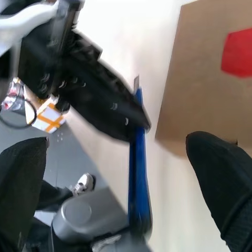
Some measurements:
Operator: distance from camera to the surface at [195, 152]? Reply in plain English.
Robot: Close to 3.6 inches.
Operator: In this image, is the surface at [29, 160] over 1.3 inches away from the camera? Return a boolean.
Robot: true
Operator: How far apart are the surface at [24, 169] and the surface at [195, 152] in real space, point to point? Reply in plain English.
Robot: Roughly 2.8 inches.
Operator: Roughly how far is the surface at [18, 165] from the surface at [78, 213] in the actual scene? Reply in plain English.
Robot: 13.2 inches
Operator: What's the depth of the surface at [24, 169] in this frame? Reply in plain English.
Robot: About 2.8 inches.
